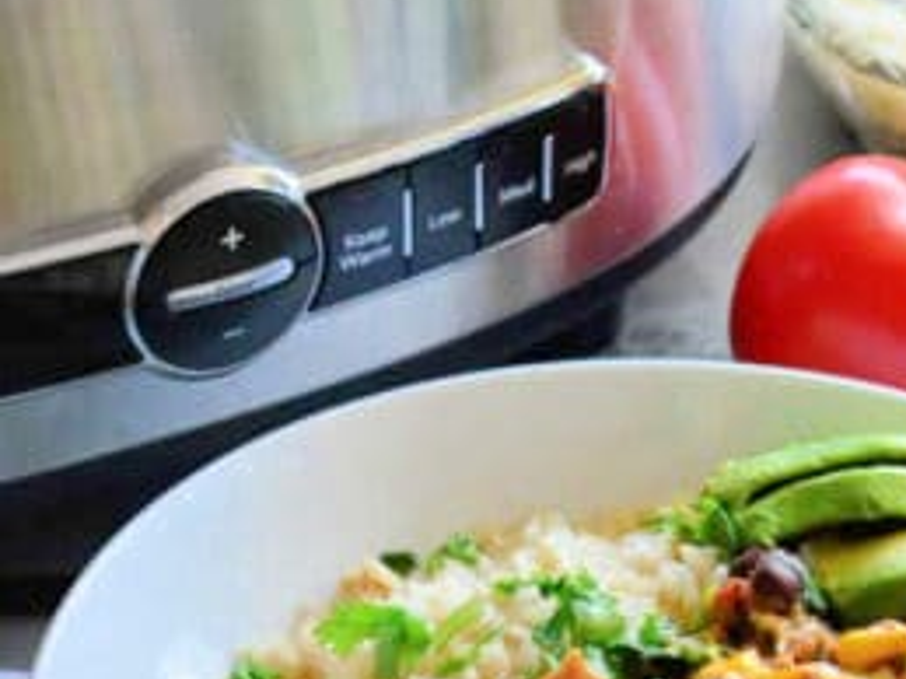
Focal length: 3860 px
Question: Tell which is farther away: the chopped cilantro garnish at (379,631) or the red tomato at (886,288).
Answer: The red tomato

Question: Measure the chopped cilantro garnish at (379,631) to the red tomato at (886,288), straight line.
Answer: 182 mm

